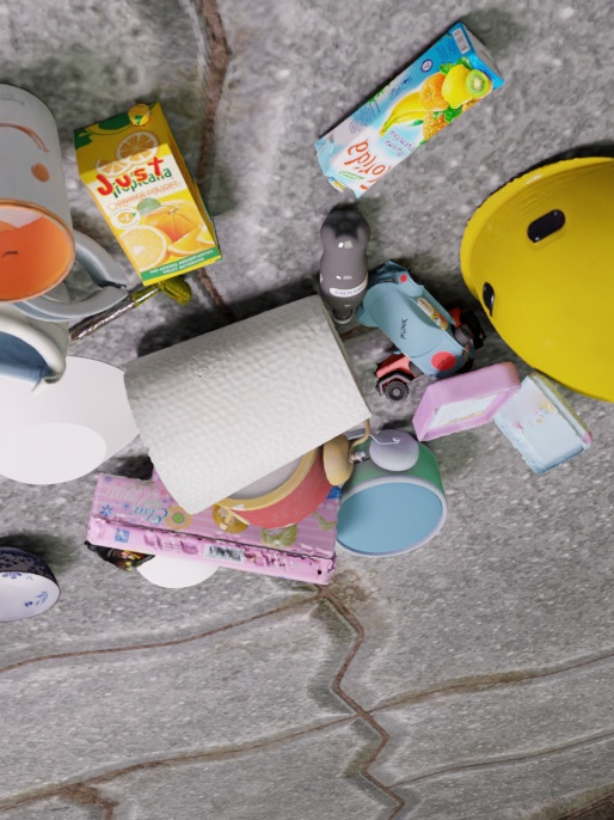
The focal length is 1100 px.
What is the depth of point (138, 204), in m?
0.701
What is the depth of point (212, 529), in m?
0.973
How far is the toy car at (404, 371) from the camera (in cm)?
91.9
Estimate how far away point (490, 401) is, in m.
0.913
